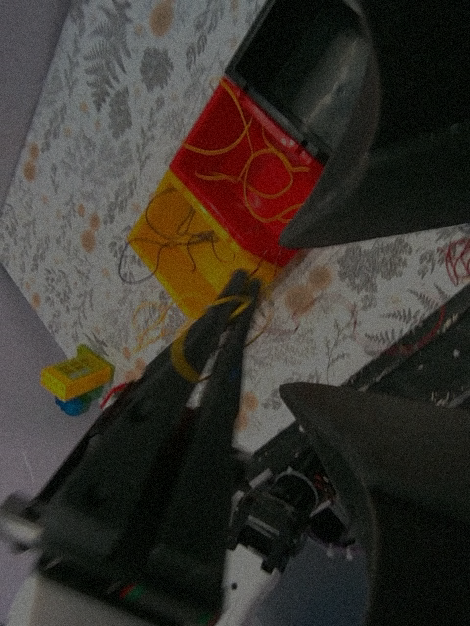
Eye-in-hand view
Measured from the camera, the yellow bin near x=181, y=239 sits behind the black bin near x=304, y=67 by 5 in.
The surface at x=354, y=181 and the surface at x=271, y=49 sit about 16 in from each other.
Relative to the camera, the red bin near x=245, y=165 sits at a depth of 19 in.
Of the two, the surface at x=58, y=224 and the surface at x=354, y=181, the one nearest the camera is the surface at x=354, y=181.
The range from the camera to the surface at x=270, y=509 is 18 in.
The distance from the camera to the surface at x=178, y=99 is 21 in.
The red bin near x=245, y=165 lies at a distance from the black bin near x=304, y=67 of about 5 in.
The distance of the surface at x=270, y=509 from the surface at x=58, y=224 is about 24 in.
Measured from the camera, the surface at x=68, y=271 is 29 in away.
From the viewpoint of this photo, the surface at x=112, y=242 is 26 in away.
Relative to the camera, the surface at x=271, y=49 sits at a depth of 16 in.
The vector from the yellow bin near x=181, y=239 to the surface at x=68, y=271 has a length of 12 in.
